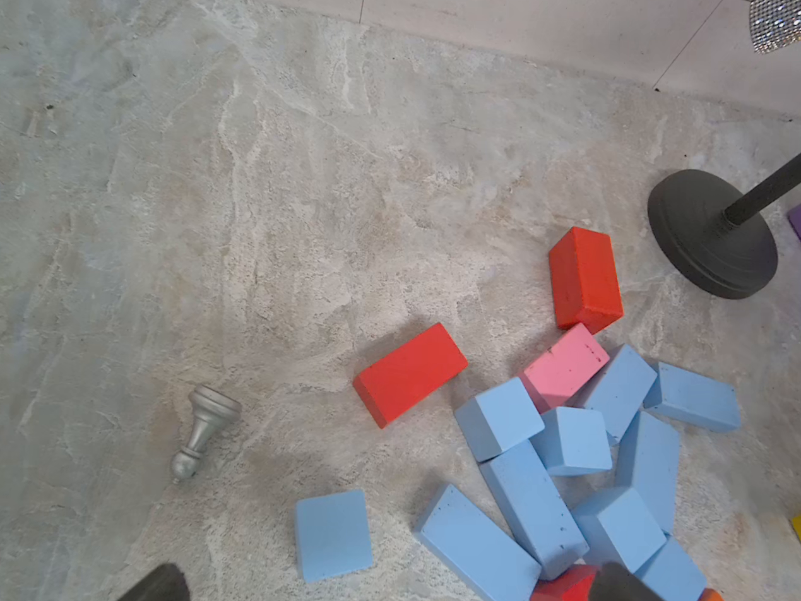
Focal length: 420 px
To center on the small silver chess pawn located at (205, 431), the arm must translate left.
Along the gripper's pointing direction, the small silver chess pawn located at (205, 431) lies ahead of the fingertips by 92 mm.
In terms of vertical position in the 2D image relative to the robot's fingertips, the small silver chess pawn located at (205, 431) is further up.
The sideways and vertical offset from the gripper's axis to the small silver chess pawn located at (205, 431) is 84 mm left and 35 mm down.
